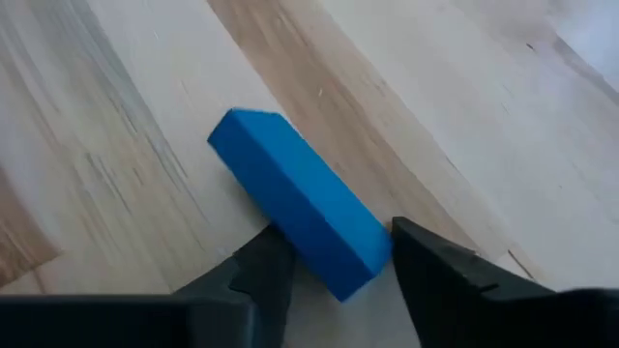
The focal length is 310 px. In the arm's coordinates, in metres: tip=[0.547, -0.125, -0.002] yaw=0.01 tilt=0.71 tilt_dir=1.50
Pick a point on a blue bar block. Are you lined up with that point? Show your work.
Blue bar block: at (295, 208)
Where the gripper would land if lowered vertically: (344, 230)
Gap right in the image ≈ -0.017 m
Gap up in the image ≈ 0.000 m
Image right, in the arm's axes = (cos(yaw), sin(yaw)) = (cos(0.01), sin(0.01)) = (1.000, 0.010)
Image up, in the arm's axes = (-sin(yaw), cos(yaw)) = (-0.010, 1.000)
Move = gap right · image right + gap up · image up = -0.017 · (1.000, 0.010) + 0.000 · (-0.010, 1.000) = (-0.017, 0.000) m
Target = tip + move = (0.547, -0.125) + (-0.017, 0.000) = (0.530, -0.125) m
Distance to move = √((-0.017)² + 0.000²) = 0.017 m
Lined up (within 0.02 m)? 0.017 < 0.02, so yes
